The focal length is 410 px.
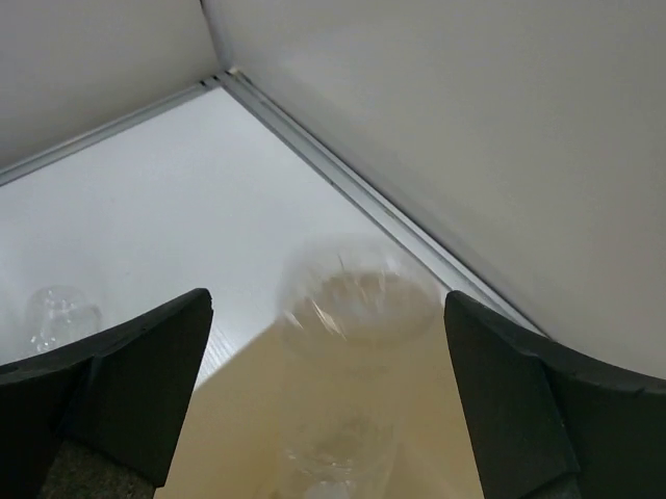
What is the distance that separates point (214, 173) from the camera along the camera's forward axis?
2.212ft

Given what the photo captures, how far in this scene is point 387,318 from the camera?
261 mm

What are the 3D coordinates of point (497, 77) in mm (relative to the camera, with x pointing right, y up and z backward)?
(139, 152, -363)

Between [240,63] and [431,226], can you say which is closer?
[431,226]

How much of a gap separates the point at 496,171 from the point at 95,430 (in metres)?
0.420

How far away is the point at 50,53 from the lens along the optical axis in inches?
26.56

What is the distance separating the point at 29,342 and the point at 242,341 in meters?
0.273

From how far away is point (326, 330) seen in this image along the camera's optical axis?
0.835 ft

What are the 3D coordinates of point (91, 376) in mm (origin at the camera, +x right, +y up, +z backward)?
(-50, -26, -80)

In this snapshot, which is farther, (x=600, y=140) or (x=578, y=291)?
(x=578, y=291)

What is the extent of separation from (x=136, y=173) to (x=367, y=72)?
0.424 metres

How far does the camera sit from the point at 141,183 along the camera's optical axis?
666mm

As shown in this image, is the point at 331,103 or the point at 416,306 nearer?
the point at 416,306

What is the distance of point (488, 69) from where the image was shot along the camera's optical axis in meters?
0.366

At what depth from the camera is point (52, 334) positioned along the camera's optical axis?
1.691 feet

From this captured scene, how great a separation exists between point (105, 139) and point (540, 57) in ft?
2.363

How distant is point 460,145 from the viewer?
449mm

